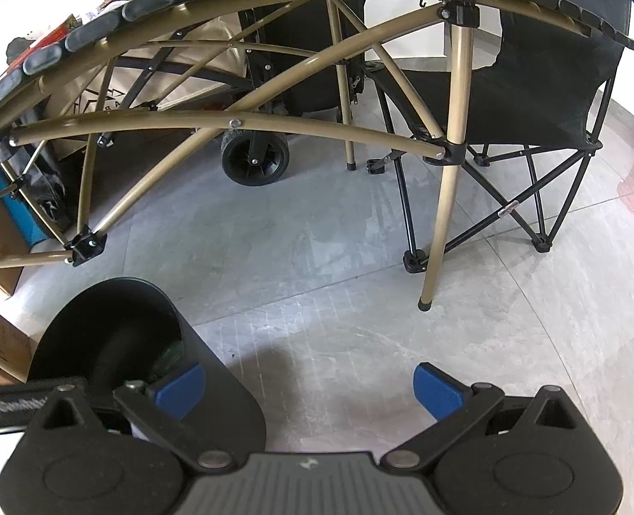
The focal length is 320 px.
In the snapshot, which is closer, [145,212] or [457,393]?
[457,393]

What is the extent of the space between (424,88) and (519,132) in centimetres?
20.1

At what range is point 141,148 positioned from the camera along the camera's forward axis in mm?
1104

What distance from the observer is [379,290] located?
562 mm

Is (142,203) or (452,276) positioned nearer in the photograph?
(452,276)

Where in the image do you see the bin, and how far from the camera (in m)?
[106,318], 0.309 m

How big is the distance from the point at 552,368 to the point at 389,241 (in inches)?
15.75

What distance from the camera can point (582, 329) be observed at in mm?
445

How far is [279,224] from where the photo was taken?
698mm

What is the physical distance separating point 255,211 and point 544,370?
68.1cm

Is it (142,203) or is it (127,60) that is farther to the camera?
(142,203)

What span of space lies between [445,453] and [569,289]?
664mm

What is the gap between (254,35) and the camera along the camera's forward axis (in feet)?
1.749

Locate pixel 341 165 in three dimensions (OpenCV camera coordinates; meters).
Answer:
(0.063, -0.241, 0.815)

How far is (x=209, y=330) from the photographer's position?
0.549 meters

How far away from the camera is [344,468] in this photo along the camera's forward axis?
50 mm

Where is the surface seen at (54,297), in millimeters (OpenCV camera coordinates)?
(-725, 90, 663)

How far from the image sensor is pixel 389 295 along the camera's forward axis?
1.812ft
